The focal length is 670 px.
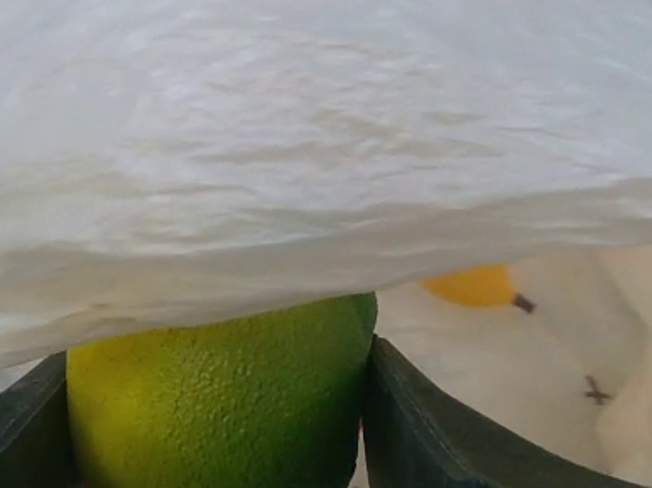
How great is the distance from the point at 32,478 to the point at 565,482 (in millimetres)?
68

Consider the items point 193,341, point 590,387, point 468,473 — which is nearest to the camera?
point 468,473

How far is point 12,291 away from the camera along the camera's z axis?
0.092 meters

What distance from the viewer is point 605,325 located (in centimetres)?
23.0

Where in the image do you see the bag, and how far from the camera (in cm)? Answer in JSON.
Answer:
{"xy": [255, 146], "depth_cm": 8.6}

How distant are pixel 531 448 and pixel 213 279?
1.84 inches

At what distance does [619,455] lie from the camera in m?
0.216

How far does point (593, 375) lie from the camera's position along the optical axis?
8.88 inches

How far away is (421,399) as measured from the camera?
0.104m

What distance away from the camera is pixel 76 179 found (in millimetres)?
90

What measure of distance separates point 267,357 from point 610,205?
0.053m

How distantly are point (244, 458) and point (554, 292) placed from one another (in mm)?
164

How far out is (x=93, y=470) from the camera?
0.103 metres

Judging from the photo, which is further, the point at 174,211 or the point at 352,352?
the point at 352,352

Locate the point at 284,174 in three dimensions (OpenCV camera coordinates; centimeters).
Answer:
(-0.5, -0.9, 8.5)

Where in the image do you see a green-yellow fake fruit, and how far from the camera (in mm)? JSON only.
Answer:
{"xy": [223, 424], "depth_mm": 100}

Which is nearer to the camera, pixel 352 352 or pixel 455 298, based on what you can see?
pixel 352 352

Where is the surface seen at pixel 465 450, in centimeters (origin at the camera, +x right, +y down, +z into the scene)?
(1.7, 2.6, 8.4)

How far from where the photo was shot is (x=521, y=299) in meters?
0.238
